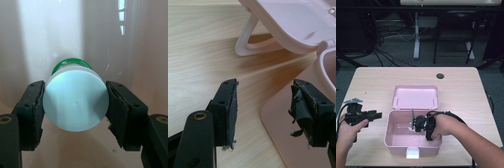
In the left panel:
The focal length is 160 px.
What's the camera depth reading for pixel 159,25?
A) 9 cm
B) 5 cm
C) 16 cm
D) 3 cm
C
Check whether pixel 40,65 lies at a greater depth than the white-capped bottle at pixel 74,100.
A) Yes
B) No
A
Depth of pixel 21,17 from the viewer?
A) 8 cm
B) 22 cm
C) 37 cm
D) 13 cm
D
